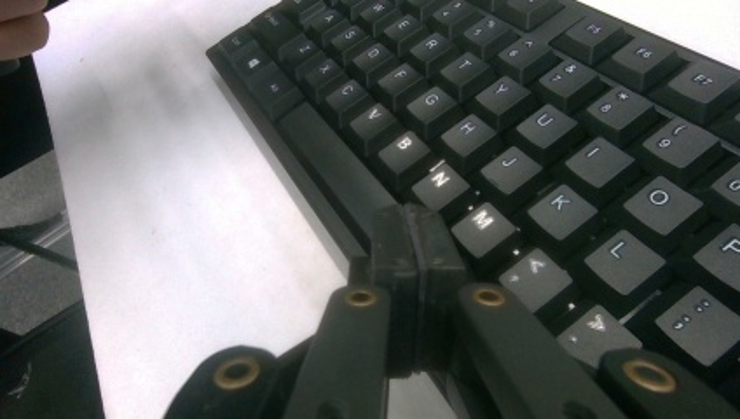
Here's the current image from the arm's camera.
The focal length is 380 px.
**Question:** Work out whether the spot at (547,93) or the spot at (116,247) is the more distant one.
[A] the spot at (116,247)
[B] the spot at (547,93)
**Answer:** A

**Question:** Would the space bar at pixel (327,170) be more than 20 cm from the camera in this shot?
[A] No
[B] Yes
**Answer:** A

**Question:** distance from camera to the spot at (98,173)?
[A] 9 cm
[B] 19 cm
[C] 40 cm
[D] 4 cm
**Answer:** B

**Question:** How far is the spot at (609,266) from where the picture was taken?
[A] 15 cm
[B] 25 cm
[C] 9 cm
**Answer:** C

**Question:** How far off is the spot at (98,344) from whoever took this picture?
[A] 14 cm
[B] 113 cm
[C] 56 cm
[D] 28 cm
**Answer:** A

**Question:** Give an estimate of the distance between the spot at (199,348) and the space bar at pixel (327,170).
[A] 2 cm
[B] 4 cm
[C] 7 cm
[D] 1 cm
**Answer:** C

**Question:** Can you tell how far the spot at (199,348) is from the camera?
[A] 23 cm
[B] 40 cm
[C] 13 cm
[D] 70 cm
**Answer:** C

**Question:** How far from the camera would you say the spot at (721,21) is?
[A] 15 cm
[B] 11 cm
**Answer:** A

